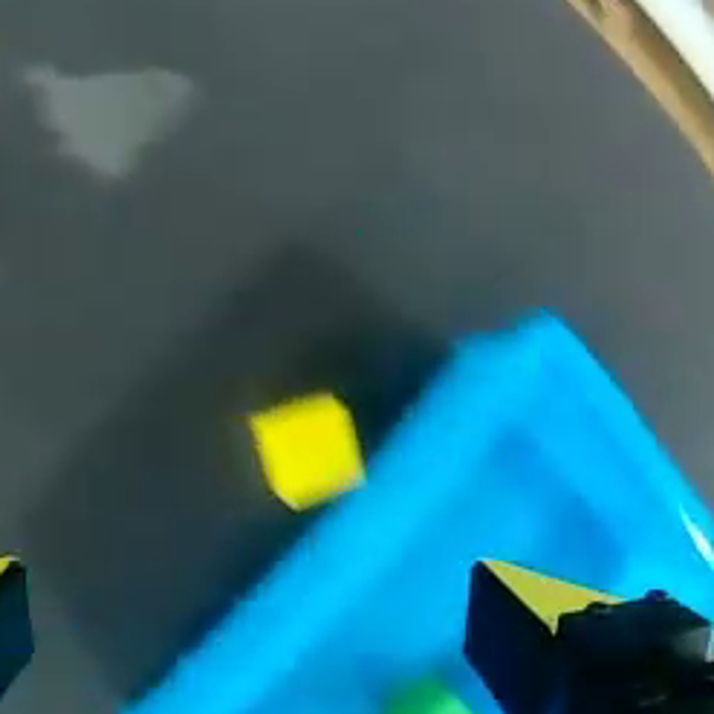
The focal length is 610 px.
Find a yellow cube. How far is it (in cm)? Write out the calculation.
Location: (304, 440)
Edge pixels: (264, 466), (357, 435)
Apparent span = sqrt((357 - 264)**2 + (466 - 435)**2) = 98 px
Physical span ~ 3.4 cm
Depth = focal length * physical span / apparent span = 610 * 3.4 / 98 = 21.2 cm
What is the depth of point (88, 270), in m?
0.234
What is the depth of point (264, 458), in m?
0.237
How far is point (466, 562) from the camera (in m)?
0.240
